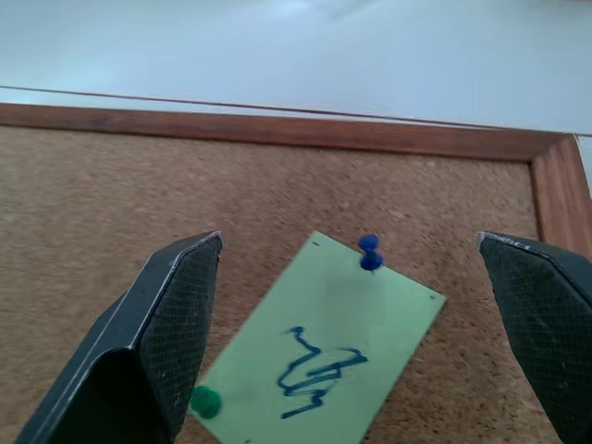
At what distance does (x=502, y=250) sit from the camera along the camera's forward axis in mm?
88

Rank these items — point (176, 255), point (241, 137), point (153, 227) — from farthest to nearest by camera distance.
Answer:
point (241, 137)
point (153, 227)
point (176, 255)

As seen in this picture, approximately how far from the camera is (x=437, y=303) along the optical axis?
0.398 ft

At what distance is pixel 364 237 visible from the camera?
13.9cm

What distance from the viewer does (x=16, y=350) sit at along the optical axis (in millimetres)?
131

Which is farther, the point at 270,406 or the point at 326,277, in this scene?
the point at 326,277

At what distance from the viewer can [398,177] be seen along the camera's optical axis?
154 millimetres

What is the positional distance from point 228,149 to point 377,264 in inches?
3.64

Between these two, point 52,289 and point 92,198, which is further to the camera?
point 92,198

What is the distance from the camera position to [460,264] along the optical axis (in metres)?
0.129

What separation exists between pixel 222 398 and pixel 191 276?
0.054 metres

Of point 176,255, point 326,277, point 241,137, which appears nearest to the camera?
point 176,255

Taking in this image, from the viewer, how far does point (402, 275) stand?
0.423 ft

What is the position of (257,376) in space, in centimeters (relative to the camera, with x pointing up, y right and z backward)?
(-4.9, -1.1, -11.5)

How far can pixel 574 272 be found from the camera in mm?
68

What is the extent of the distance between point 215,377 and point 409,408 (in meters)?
0.060

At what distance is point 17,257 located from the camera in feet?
0.510

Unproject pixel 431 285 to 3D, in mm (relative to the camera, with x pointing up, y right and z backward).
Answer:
(-22, 49, -126)

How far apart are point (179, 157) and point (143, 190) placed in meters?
0.024

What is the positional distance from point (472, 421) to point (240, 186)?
0.121 m

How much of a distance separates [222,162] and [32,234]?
92mm

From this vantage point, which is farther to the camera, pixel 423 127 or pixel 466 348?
pixel 423 127

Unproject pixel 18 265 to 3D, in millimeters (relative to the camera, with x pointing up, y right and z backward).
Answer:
(-18, -117, -153)
